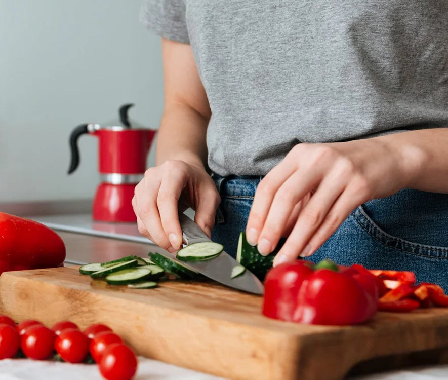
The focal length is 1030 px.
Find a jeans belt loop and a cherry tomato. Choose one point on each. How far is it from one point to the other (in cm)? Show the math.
Jeans belt loop: at (219, 209), depth ≈ 110.9 cm
Cherry tomato: at (72, 345), depth ≈ 77.0 cm
Difference in the image plane ≈ 14.5 cm
Depth difference = 110.9 - 77.0 = 33.9 cm
Distance = √(difference in the image plane² + depth difference²) = √(14.5² + 33.9²) = 36.9 cm
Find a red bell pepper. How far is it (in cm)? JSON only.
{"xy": [319, 294], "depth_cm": 75.3}
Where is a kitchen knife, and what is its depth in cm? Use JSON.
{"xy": [216, 263], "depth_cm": 90.4}
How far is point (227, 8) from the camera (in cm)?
104.8
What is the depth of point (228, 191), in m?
1.092
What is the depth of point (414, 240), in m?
0.988
